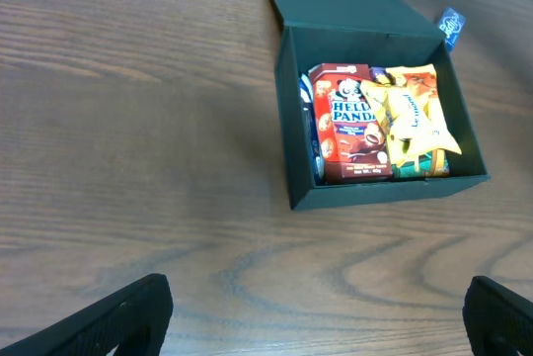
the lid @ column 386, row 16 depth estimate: 39.8cm.
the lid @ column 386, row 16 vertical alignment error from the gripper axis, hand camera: 7.9cm up.
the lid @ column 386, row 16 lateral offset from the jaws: 8.8cm to the right.
